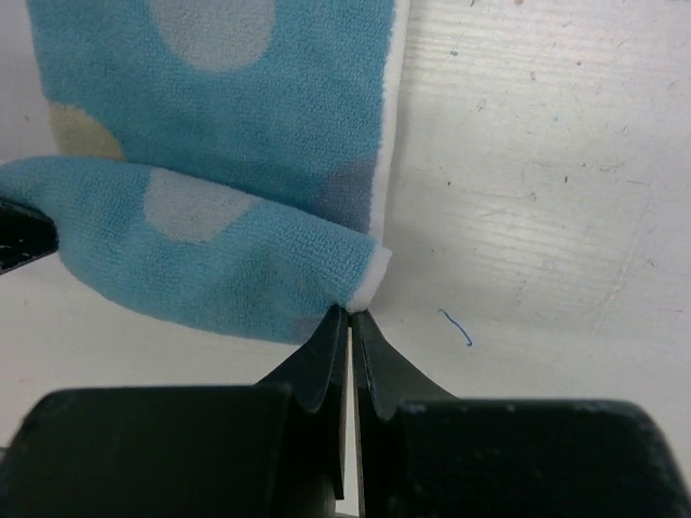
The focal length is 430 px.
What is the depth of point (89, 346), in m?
0.227
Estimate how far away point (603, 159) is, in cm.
16.5
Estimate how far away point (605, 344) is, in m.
0.192
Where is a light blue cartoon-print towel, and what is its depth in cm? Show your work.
Pixel: (227, 124)
Endpoints: (61, 150), (386, 174)
Size in pixels = √((386 − 61)² + (174 − 150)²) = 326 px
True size ≈ 13.2 cm
Depth = focal length × true size / size in pixels = 430 × 13.2 / 326 = 17.4 cm
